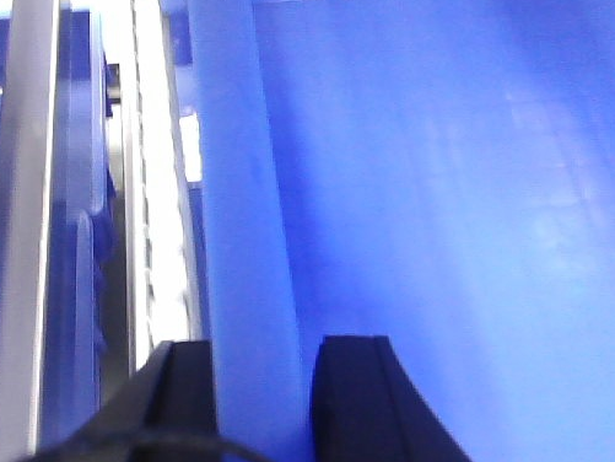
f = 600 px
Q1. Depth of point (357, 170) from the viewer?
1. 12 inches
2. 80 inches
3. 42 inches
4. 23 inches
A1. 1. 12 inches

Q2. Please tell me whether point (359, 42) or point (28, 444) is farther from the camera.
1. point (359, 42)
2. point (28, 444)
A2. 1. point (359, 42)

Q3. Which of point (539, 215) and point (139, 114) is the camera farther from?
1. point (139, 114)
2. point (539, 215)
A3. 1. point (139, 114)

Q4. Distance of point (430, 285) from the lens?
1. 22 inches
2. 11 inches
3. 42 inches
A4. 2. 11 inches

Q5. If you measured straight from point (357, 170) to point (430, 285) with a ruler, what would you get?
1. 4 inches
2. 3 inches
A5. 2. 3 inches

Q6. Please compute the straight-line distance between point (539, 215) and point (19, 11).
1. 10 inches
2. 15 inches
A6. 2. 15 inches

